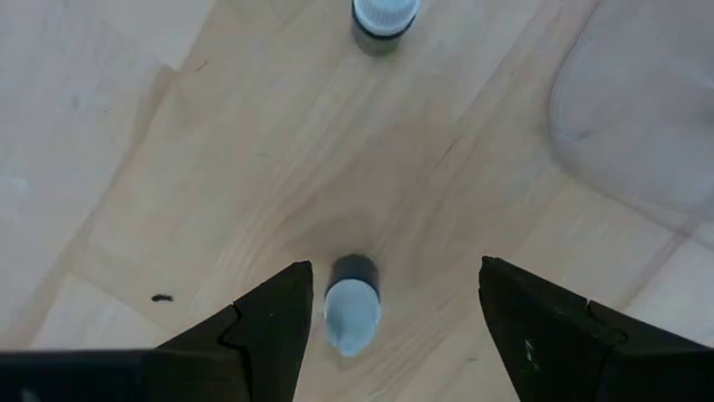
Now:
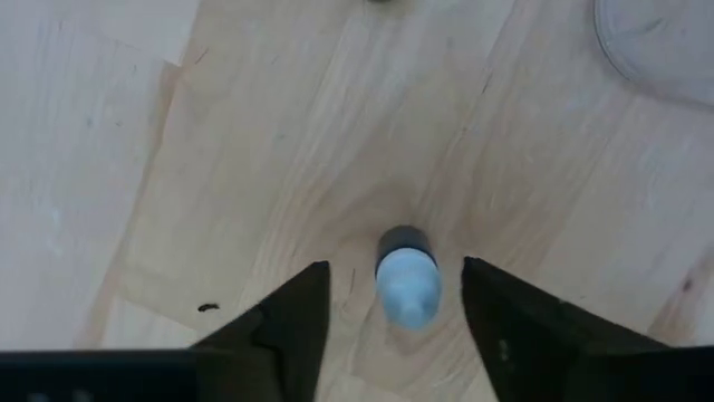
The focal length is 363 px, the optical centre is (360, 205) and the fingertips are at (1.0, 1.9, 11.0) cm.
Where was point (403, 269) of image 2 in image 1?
[348, 298]
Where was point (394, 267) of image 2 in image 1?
[342, 295]
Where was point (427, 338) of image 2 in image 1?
[358, 360]
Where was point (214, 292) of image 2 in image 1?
[171, 284]
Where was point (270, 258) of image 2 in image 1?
[231, 261]
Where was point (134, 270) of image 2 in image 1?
[93, 250]
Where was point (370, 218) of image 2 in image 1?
[331, 240]
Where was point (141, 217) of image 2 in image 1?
[111, 200]
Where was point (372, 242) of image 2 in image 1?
[327, 264]
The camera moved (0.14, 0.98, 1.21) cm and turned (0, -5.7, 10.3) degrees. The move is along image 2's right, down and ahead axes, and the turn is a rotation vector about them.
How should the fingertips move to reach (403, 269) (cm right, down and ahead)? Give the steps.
In image 1: (348, 298)
Lens distortion: small
Without the rotation = (348, 298) rotated by (0, 5.7, -10.3) degrees = (401, 296)
Disparity in y = 296 - 269 = 27 px
Pixels from centre = 296 - 205 = 91 px
Depth = (focal length × move down - pixels from centre × move ahead) / disparity = (363 × 0.98 - 91 × 1.21) / 27 = (355.74 - 110.11) / 27 = 245.63 / 27 = 9.1 cm
Right of the camera = (x - centre x) × depth / focal length = (403 - 360) × 9.1 / 363 = 1.1 cm
Down from the camera = (y - centre y) × depth / focal length = (269 - 205) × 9.1 / 363 = 1.6 cm
From the fingertips = (right, down, depth) - fingertips = (1.1, 1.6, 9.1) - (1.0, 1.9, 11.0) = (0.1, -0.3, -1.9) cm
If I closed now, would that point be between the fingertips? yes
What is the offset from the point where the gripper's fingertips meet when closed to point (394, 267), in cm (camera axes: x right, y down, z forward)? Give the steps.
In image 1: (342, 295)
Lens distortion: small
Without the rotation = (342, 295) rotated by (0, 5.7, -10.3) degrees = (394, 294)
Disparity in y = 294 - 267 = 27 px
Pixels from centre = 294 - 205 = 89 px
Depth = (focal length × move down - pixels from centre × move ahead) / disparity = (363 × 0.98 - 89 × 1.21) / 27 = (355.74 - 107.69) / 27 = 248.05 / 27 = 9.2 cm
Right of the camera = (x - centre x) × depth / focal length = (394 - 360) × 9.2 / 363 = 0.9 cm
Down from the camera = (y - centre y) × depth / focal length = (267 - 205) × 9.2 / 363 = 1.6 cm
From the fingertips = (right, down, depth) - fingertips = (0.9, 1.6, 9.2) - (1.0, 1.9, 11.0) = (-0.1, -0.3, -1.8) cm
If I closed now, would that point be between the fingertips? yes
